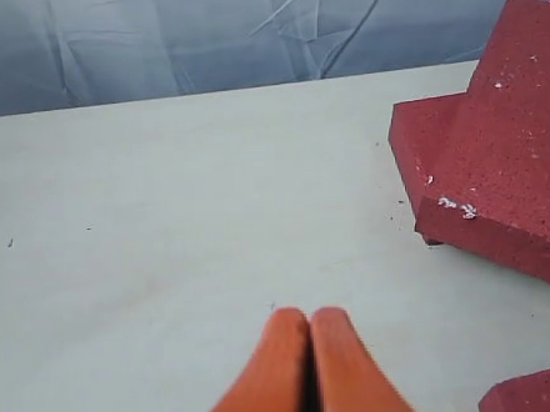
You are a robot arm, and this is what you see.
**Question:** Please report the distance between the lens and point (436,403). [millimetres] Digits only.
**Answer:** 435

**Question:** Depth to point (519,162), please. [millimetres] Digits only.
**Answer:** 432

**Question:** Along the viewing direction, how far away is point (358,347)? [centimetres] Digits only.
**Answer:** 9.8

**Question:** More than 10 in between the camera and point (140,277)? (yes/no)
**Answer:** yes

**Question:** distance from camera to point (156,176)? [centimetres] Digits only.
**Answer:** 55.6

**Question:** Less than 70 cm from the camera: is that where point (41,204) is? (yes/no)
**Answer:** yes

